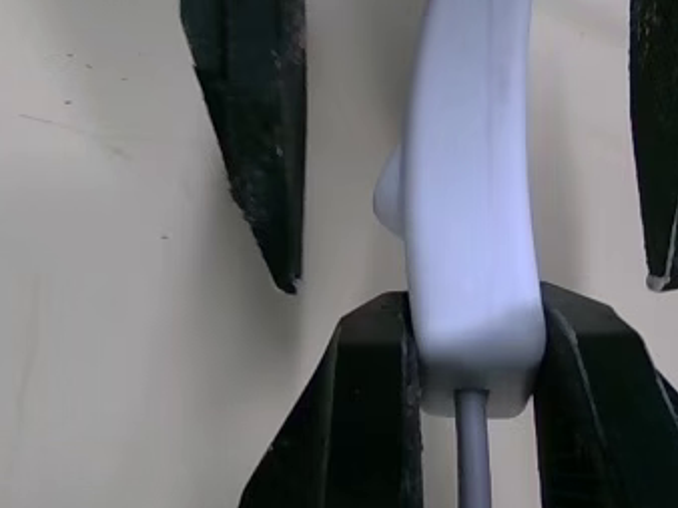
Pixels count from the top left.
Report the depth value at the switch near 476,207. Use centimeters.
About 8.4 cm
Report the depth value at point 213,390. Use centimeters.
About 15.8 cm
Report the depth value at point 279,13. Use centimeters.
About 10.3 cm
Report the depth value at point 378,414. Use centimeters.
About 7.0 cm
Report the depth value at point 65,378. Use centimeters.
About 15.2 cm
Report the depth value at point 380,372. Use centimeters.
About 7.4 cm
